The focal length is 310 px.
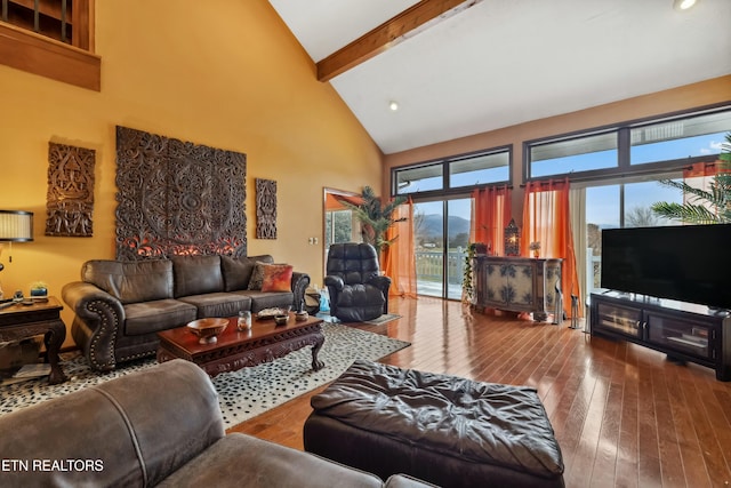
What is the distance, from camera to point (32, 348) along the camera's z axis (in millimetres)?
2846

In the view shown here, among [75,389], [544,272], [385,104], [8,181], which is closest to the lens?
[75,389]

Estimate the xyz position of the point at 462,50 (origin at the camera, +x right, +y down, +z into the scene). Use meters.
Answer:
(1.36, -2.72, 4.34)

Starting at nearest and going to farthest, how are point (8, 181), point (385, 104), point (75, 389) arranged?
point (75, 389) < point (8, 181) < point (385, 104)

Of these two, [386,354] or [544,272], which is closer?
[386,354]

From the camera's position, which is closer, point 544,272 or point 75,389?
point 75,389

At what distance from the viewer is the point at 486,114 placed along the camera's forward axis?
5.22 meters

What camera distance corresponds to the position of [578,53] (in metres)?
3.85

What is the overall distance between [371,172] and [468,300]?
10.9ft

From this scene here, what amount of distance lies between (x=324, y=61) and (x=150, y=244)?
4.01 meters

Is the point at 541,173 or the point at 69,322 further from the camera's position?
the point at 541,173

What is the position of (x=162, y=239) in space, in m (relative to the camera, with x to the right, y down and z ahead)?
(-2.52, -0.06, 3.84)

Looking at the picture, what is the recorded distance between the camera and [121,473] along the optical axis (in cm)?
83

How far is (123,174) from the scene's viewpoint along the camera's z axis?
353 cm

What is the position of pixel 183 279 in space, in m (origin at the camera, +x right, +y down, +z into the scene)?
(-2.18, 0.42, 3.68)

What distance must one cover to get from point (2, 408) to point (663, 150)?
23.1 feet

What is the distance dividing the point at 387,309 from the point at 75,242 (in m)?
3.93

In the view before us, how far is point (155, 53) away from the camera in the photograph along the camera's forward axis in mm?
3742

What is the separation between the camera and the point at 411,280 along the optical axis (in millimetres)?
6434

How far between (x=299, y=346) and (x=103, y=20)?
4.12 metres

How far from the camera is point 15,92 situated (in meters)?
2.93

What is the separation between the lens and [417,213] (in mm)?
6535

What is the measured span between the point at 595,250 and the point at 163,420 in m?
5.48
